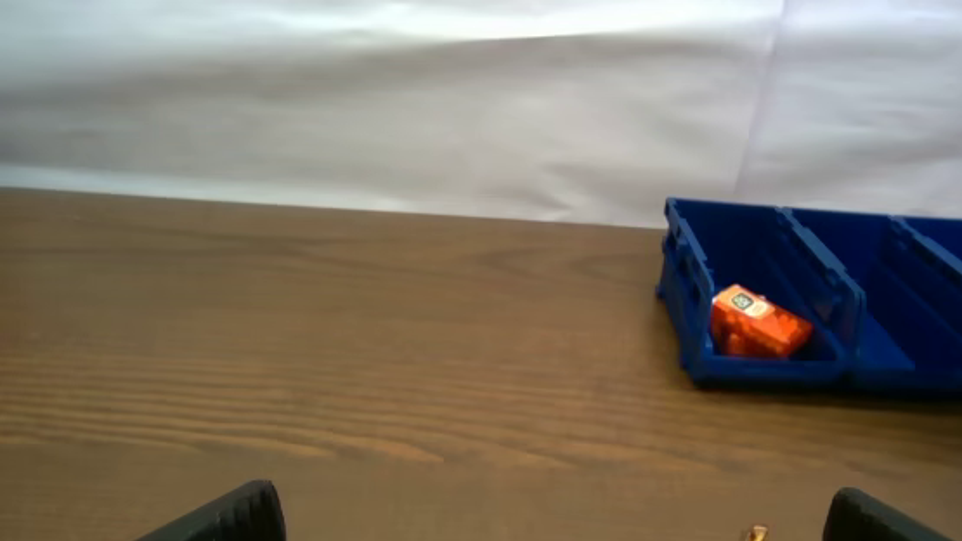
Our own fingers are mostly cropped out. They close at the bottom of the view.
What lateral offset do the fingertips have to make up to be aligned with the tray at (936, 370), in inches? 9.6 inches to the right
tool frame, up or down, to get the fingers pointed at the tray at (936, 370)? down
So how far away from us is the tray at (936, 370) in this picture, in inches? 14.5 inches
